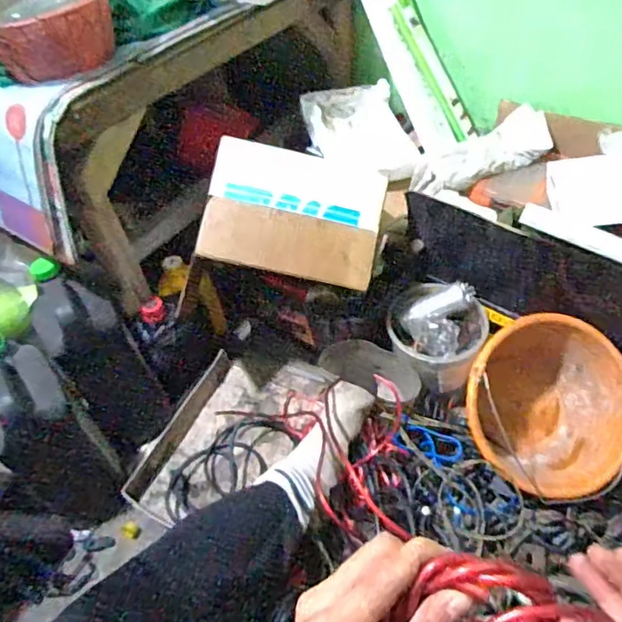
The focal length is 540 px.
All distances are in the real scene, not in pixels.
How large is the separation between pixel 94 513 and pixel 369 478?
45.6 cm

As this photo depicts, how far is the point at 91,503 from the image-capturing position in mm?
946

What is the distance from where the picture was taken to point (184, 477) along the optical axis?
0.979 meters

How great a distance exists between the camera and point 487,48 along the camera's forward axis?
3.129 ft

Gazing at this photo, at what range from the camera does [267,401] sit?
3.456 feet

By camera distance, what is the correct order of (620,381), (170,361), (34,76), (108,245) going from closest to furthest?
(34,76)
(620,381)
(108,245)
(170,361)

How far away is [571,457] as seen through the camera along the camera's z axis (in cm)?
84.9

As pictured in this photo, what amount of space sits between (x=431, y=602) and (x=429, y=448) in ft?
1.946

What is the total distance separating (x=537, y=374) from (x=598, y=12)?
0.616 m

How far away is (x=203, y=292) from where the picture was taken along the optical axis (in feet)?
3.422

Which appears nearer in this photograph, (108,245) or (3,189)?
(3,189)

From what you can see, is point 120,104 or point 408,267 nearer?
point 120,104

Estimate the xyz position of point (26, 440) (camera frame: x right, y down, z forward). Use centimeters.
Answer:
(-42.0, 18.4, 86.5)

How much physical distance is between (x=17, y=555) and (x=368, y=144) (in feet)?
3.007

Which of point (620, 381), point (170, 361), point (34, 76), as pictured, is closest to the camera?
point (34, 76)

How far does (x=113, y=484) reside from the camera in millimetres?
962

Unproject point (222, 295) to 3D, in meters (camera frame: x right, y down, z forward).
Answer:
(-0.167, -0.038, 1.061)

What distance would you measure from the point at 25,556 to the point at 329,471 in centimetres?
47.7

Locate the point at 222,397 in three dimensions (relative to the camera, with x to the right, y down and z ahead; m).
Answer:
(-0.163, 0.152, 1.058)

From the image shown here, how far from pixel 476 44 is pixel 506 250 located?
0.407m

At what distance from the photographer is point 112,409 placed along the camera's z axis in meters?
0.961

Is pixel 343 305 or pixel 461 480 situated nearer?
pixel 461 480

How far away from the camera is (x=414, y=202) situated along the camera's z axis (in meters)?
0.942
